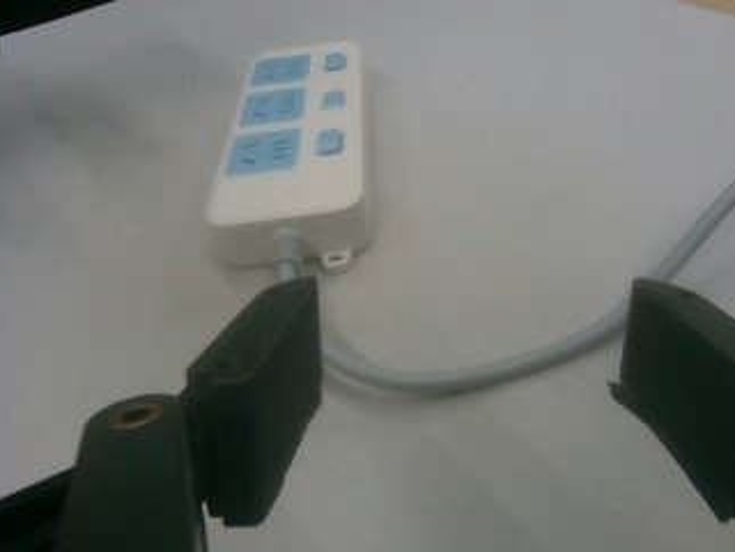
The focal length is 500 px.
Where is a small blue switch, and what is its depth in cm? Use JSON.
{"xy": [329, 139], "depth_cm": 24.3}
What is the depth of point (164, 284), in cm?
23.3
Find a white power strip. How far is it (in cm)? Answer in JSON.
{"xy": [292, 173], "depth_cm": 23.1}
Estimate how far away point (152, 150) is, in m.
0.304
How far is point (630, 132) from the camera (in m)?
0.280
